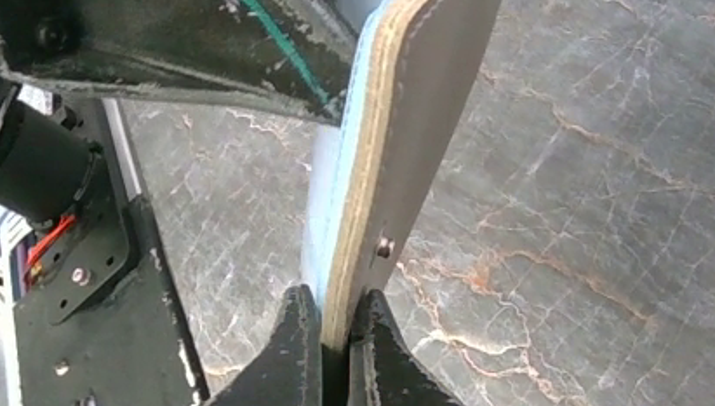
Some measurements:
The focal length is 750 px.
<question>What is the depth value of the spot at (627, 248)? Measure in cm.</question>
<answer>It's about 26.7 centimeters away.</answer>
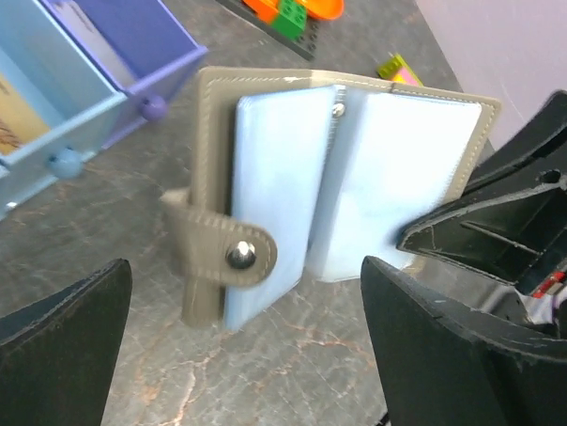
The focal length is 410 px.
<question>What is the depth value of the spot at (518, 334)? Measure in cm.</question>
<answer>It's about 8.5 centimeters away.</answer>
